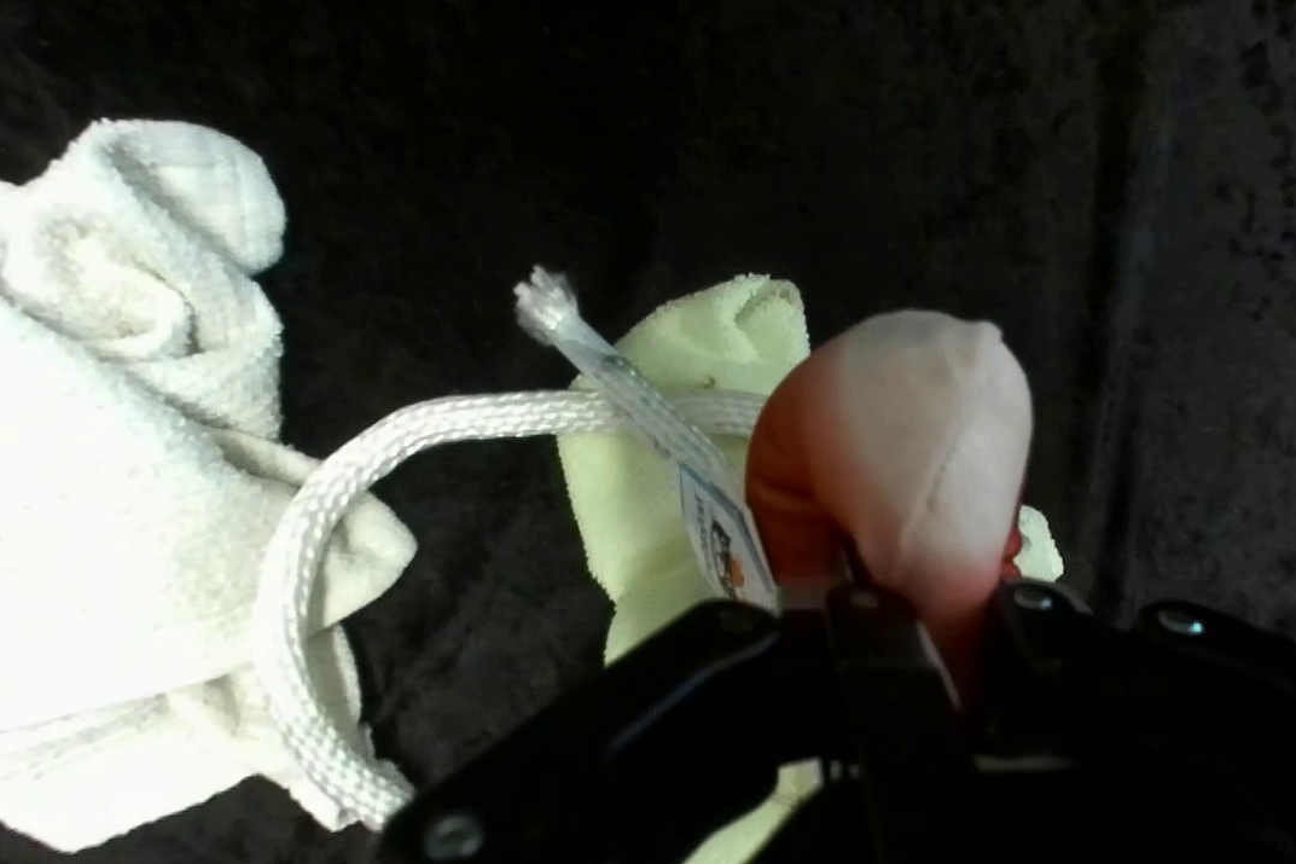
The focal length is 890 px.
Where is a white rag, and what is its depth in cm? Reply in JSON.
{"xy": [105, 520], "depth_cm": 22.8}
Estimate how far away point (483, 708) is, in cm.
28.0
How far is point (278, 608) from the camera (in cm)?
24.5
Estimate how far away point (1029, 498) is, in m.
0.298
